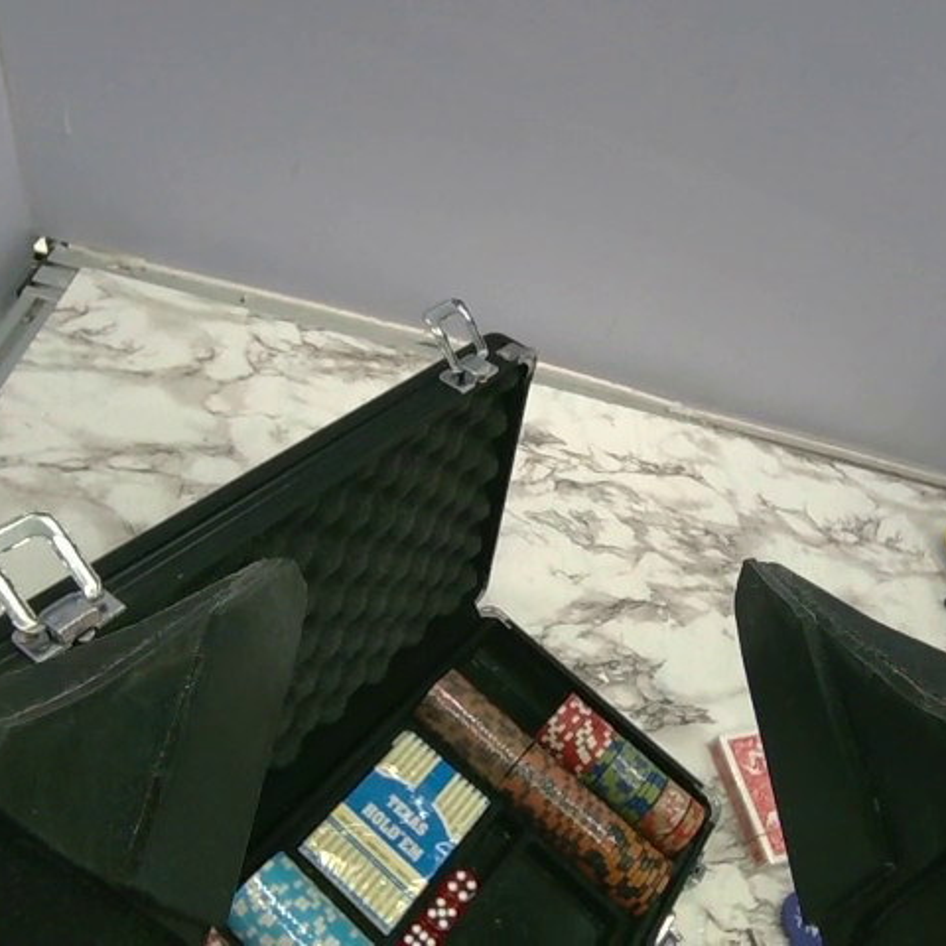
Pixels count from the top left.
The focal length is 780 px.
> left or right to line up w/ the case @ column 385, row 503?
Left.
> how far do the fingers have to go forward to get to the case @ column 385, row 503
6.0 inches.
